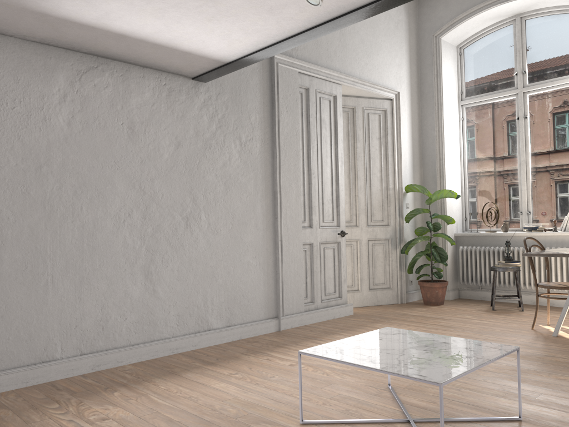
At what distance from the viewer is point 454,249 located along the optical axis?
7118 millimetres

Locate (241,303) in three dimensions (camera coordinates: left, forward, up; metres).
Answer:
(0.42, 4.84, -0.84)

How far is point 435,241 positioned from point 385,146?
157cm

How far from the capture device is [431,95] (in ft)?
23.5

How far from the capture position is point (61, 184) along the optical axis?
3689mm

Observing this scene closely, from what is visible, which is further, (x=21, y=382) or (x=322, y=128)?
(x=322, y=128)

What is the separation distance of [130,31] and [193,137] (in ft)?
4.03

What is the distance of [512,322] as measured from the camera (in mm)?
5302

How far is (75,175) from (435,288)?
4665mm

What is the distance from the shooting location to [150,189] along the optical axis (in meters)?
4.19

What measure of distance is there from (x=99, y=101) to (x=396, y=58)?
445cm

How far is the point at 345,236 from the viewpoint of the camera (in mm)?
6488

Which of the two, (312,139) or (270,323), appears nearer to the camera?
(270,323)

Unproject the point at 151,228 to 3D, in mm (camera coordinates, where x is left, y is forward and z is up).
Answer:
(1128, 4194, -89)

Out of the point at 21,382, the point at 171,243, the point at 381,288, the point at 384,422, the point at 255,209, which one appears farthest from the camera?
the point at 381,288

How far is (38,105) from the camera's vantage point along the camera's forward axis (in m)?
3.59

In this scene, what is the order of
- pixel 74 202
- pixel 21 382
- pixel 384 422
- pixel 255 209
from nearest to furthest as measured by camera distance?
pixel 384 422
pixel 21 382
pixel 74 202
pixel 255 209

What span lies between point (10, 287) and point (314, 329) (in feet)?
9.47

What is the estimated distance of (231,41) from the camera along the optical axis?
3.66m

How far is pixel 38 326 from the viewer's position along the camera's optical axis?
11.6ft

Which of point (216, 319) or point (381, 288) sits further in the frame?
point (381, 288)

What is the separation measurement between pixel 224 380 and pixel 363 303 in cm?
339

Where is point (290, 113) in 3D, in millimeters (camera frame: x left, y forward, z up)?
(-70, 5404, 1140)
